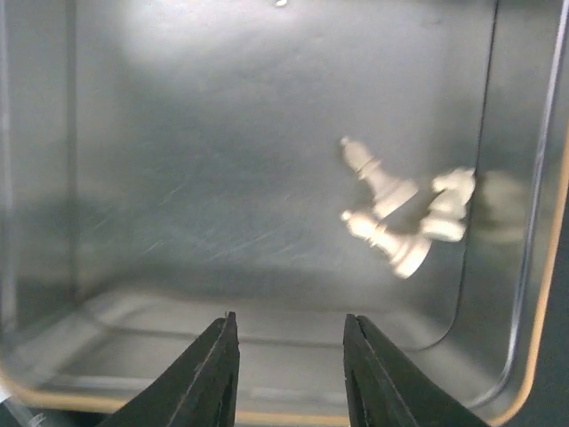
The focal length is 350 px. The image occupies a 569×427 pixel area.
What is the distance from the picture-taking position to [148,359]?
142mm

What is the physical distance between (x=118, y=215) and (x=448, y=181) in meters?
0.151

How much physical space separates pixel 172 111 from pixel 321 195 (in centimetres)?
7.7

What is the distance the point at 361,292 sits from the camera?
164 mm

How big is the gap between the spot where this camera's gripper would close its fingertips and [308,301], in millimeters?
71

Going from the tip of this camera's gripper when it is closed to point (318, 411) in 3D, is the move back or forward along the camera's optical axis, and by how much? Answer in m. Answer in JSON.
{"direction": "forward", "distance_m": 0.022}

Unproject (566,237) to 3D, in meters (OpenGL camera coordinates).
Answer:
(0.134, -0.011, -0.161)

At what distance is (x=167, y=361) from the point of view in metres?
0.141

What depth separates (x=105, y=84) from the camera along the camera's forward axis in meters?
0.156

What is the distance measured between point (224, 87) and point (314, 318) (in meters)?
0.114

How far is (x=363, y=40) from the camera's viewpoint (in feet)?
0.494

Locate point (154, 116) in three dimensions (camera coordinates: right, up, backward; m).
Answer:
(-0.057, 0.044, -0.157)

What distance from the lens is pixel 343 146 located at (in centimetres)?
15.6

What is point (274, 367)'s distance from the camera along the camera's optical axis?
0.142 m

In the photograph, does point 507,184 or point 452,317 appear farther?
point 452,317

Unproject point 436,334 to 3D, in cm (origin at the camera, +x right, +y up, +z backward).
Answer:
(7.4, -5.7, -16.4)

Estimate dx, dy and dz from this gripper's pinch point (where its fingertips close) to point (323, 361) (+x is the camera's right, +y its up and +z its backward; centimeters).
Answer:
(1.5, -3.0, -5.3)

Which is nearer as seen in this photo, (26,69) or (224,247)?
(26,69)

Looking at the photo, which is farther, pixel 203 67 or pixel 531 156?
pixel 203 67

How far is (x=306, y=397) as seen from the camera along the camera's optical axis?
0.123m

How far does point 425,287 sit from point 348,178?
62 mm

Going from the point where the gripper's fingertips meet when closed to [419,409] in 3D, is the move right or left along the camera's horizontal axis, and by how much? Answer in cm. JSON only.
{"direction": "right", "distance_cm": 1.8}

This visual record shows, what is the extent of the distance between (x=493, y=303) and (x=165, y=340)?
14.3 cm

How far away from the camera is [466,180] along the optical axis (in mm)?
149

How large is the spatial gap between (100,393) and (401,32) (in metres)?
0.183
